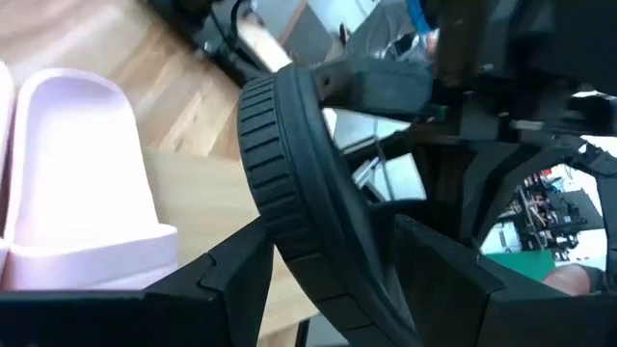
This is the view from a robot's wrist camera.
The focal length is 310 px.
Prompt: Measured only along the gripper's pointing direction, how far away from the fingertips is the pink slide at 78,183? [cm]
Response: Something like 10.6 cm.

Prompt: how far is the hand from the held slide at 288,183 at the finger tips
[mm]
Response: 29 mm away.

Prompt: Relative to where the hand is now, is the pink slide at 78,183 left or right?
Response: I'm going with left.

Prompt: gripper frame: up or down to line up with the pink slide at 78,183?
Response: It's down.

